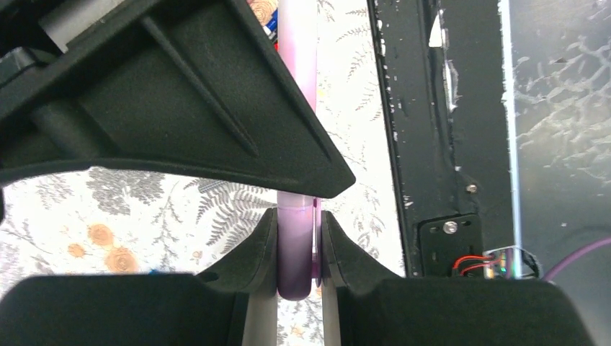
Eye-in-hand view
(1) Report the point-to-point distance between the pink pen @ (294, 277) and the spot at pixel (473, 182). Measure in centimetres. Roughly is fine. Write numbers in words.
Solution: Thirty centimetres
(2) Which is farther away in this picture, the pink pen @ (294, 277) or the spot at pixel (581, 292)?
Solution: The spot at pixel (581, 292)
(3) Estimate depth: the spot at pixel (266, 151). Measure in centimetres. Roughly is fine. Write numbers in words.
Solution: Ten centimetres
